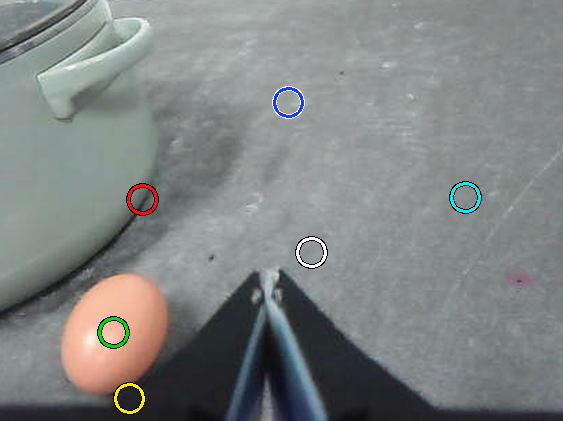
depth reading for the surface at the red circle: 37.9 cm
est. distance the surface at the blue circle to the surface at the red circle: 16.6 cm
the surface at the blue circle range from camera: 49.2 cm
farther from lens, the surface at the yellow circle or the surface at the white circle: the surface at the white circle
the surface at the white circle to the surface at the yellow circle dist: 25.8 cm
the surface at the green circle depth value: 27.2 cm
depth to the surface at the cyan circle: 35.3 cm
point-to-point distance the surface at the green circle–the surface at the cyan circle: 20.4 cm
